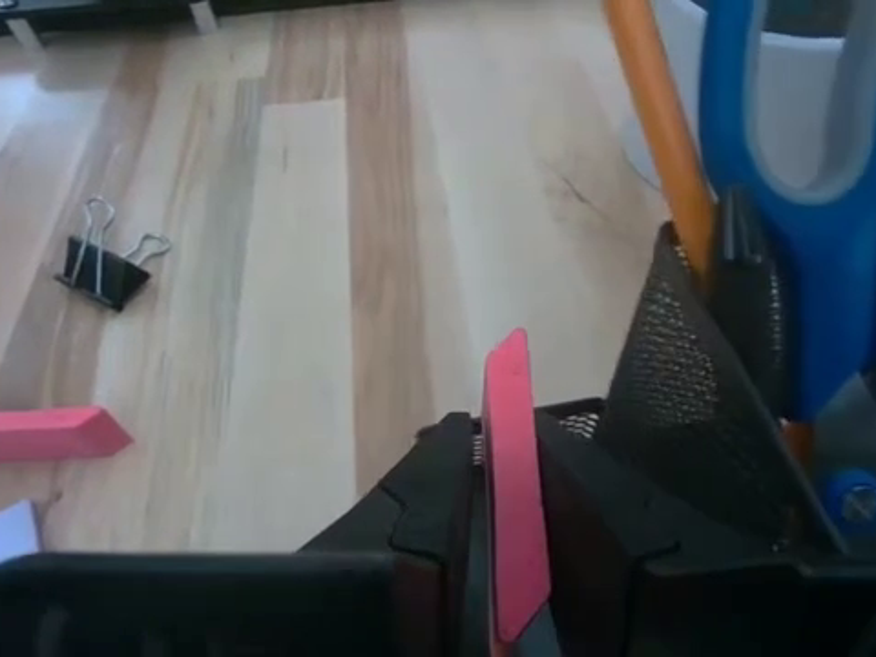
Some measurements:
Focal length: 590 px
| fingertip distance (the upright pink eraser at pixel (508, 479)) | 2 centimeters |
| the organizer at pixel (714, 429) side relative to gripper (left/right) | Right |
